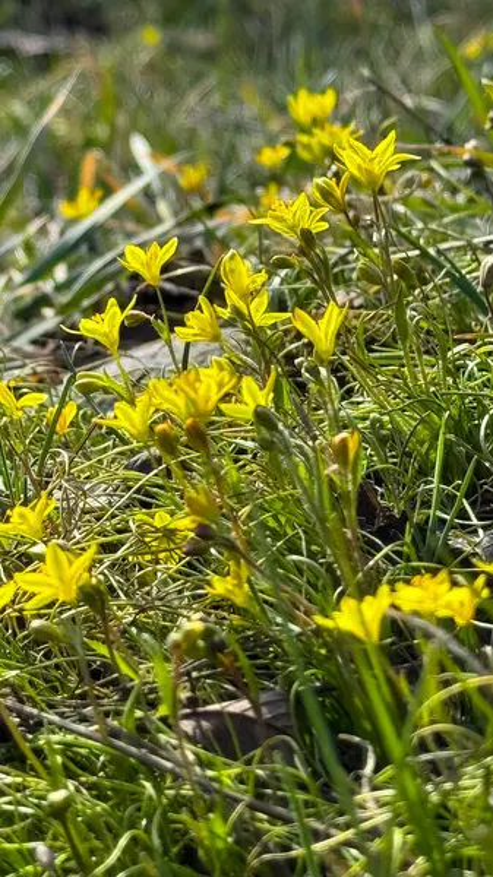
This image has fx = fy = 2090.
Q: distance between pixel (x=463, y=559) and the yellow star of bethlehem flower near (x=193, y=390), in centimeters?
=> 10 centimeters.
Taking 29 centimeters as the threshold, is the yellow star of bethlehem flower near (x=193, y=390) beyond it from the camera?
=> Yes.
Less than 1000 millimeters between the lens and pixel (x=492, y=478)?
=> Yes.
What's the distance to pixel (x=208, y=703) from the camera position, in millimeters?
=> 553 millimeters.
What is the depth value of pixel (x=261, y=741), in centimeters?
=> 53 centimeters.
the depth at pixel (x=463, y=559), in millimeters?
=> 581 millimeters.
